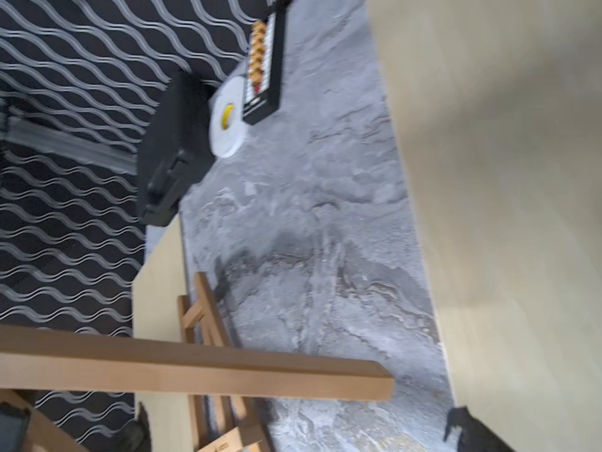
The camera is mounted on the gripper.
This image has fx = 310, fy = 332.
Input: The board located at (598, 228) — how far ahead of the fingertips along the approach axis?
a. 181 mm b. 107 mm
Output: b. 107 mm
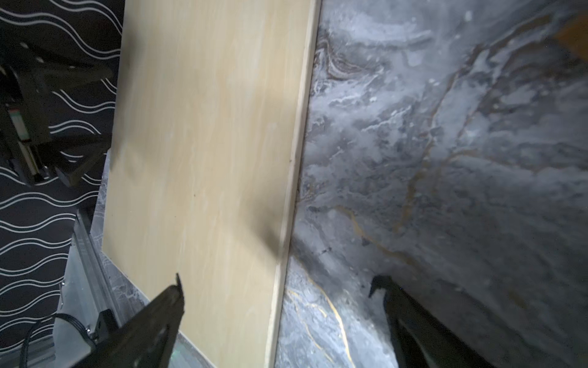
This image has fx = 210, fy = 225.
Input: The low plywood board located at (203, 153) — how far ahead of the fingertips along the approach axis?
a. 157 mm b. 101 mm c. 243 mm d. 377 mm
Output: b. 101 mm
